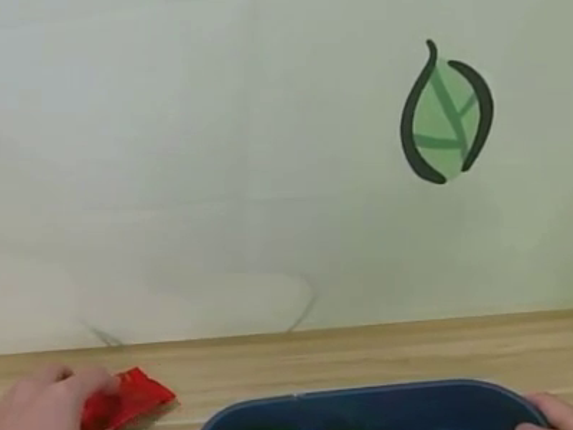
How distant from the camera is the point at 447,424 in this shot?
22.05 inches

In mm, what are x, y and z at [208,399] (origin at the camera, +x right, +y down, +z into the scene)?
(-62, 168, 598)

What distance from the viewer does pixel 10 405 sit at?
1.561ft

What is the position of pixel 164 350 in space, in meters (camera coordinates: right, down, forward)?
(-0.109, 0.136, 0.660)

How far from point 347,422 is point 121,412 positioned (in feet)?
0.585

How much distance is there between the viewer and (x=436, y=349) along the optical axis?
673 millimetres

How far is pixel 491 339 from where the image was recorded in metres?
0.688

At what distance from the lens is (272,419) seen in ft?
1.770

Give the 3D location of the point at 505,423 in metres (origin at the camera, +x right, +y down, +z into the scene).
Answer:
(0.157, 0.169, 0.556)

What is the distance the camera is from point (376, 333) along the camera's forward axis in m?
0.696

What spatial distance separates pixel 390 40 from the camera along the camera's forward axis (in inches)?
19.28

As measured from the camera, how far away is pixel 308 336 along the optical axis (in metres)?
0.687

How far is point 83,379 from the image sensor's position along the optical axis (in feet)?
1.710
